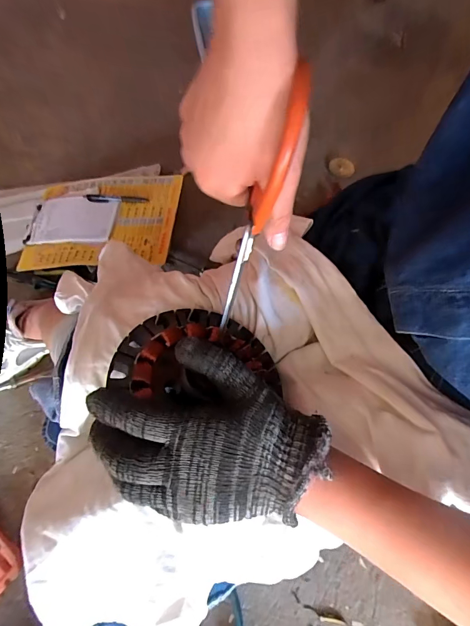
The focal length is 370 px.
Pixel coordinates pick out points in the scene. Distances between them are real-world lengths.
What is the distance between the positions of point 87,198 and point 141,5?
0.800 m

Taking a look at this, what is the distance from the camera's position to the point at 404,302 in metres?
0.237

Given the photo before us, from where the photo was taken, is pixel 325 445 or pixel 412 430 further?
pixel 412 430

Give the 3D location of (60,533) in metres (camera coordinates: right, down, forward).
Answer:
(-0.123, 0.156, 0.257)

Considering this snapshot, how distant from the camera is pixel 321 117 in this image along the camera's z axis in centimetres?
111.4

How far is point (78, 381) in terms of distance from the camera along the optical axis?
0.297 metres

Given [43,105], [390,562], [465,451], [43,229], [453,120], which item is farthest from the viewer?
[43,105]

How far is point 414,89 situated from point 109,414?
4.523ft

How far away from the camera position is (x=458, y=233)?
18.9cm

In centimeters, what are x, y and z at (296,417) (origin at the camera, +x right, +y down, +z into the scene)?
(4.3, 7.3, 25.5)

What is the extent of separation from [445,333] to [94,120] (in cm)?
98.9

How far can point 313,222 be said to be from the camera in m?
0.387

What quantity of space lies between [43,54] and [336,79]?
0.783 m

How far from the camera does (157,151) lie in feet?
2.988

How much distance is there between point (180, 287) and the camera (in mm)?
350

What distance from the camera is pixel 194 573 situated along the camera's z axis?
0.257m

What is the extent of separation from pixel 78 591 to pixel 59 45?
1139 millimetres

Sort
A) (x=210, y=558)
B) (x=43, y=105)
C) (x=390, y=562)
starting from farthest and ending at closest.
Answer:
(x=43, y=105) → (x=210, y=558) → (x=390, y=562)

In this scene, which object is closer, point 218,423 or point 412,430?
point 218,423

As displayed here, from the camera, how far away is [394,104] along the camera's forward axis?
1.184 m

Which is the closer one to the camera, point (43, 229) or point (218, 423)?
point (218, 423)

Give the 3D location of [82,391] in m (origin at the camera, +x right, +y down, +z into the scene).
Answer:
(-0.124, 0.064, 0.296)

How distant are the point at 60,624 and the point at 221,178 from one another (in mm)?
323
